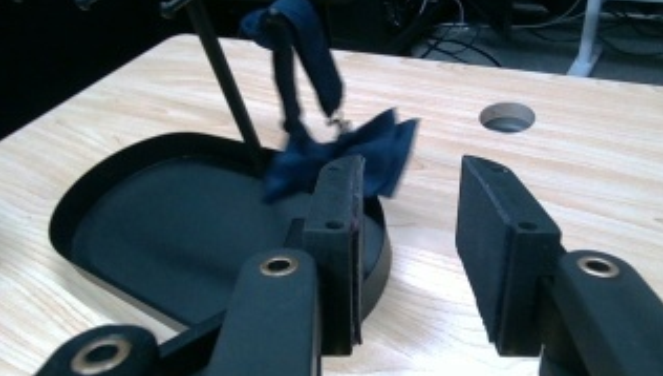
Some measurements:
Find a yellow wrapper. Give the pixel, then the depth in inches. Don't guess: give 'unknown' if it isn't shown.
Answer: unknown
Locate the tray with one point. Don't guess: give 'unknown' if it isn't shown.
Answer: x=97, y=204
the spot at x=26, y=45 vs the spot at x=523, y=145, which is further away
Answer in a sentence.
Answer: From the camera's viewpoint, the farther of the spot at x=26, y=45 and the spot at x=523, y=145 is the spot at x=26, y=45.
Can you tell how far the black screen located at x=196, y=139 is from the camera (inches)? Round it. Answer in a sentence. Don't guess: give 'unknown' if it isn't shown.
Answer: unknown
